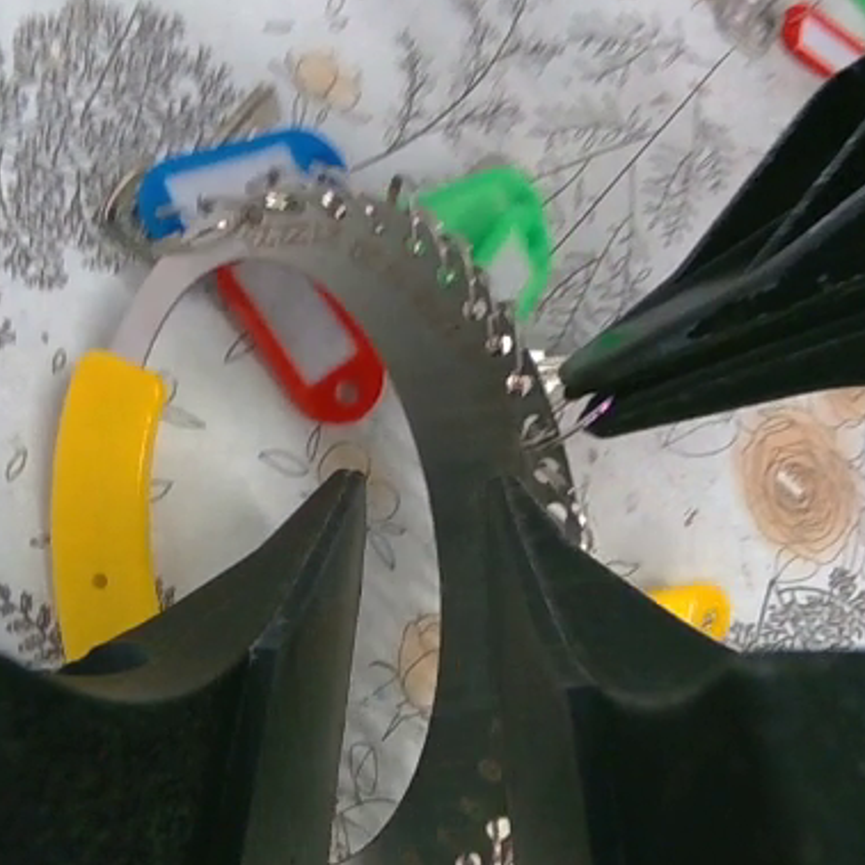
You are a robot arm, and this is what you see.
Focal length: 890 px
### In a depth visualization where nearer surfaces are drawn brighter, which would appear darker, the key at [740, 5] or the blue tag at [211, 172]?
The key.

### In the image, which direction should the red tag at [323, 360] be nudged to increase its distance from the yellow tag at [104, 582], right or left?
Right.

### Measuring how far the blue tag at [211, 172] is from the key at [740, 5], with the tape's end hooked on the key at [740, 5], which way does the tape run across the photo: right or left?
Left.

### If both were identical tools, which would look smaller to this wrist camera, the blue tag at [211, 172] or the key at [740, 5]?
The key.

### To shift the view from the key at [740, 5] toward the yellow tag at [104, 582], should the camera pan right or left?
Left.

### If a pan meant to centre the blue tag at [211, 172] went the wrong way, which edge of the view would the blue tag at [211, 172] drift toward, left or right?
Left.

